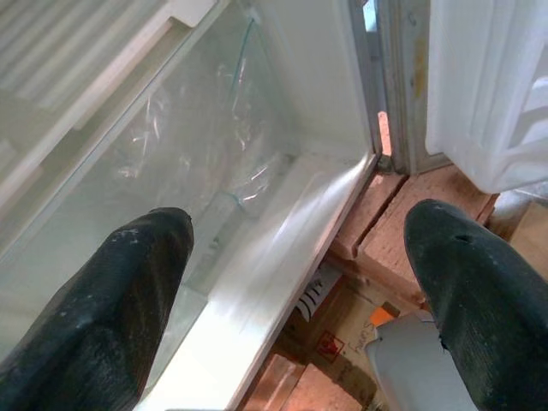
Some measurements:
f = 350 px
Report the point-to-point distance between the crisper drawer at (206, 170) and the spot at pixel (50, 64).
14.6 cm
How much distance separates the camera from the crisper drawer at (206, 170)?
33.0 cm
For this photo, is the spot at pixel (47, 111) or the spot at pixel (438, 20) closer to the camera?
The spot at pixel (47, 111)
